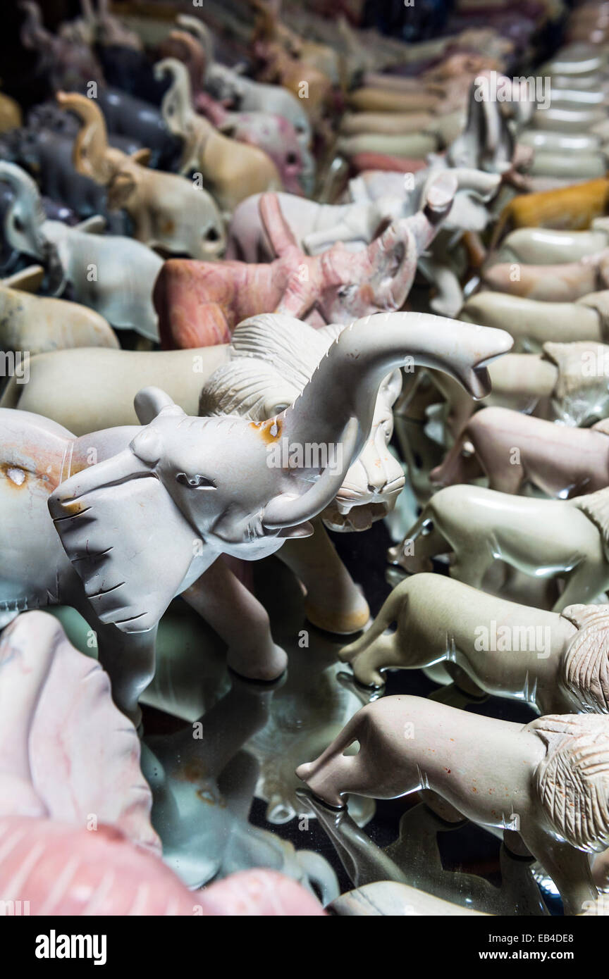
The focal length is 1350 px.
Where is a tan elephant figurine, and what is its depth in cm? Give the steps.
Pixel: (145, 190)
Edges: (57, 98), (218, 256)
Size in the image = sqrt((218 - 57)^2 + (256 - 98)^2) = 226 px
Real size ≈ 10.5 cm
Distance = focal length * real size / size in the image = 1350 * 10.5 / 226 = 62.7 cm
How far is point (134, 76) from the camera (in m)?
0.869
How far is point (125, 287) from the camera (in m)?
0.562
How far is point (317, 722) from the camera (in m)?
0.394
